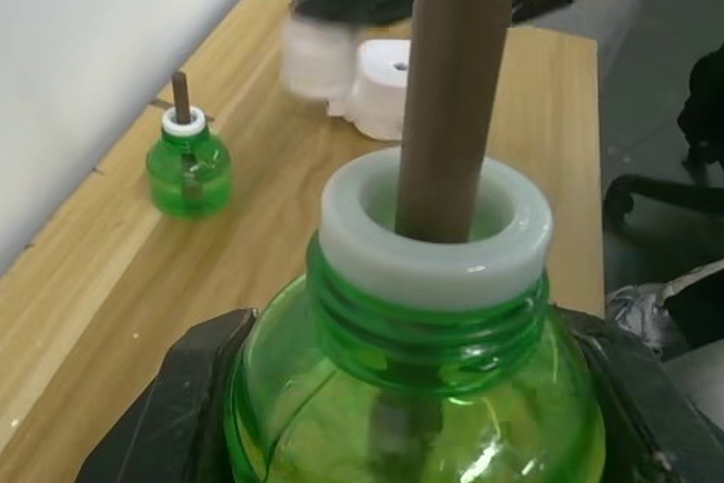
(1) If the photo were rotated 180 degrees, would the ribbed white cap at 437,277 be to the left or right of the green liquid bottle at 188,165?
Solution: Left
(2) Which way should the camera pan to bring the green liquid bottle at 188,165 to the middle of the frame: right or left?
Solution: Left
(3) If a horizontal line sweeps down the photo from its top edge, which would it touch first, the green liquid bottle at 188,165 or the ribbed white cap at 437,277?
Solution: The green liquid bottle
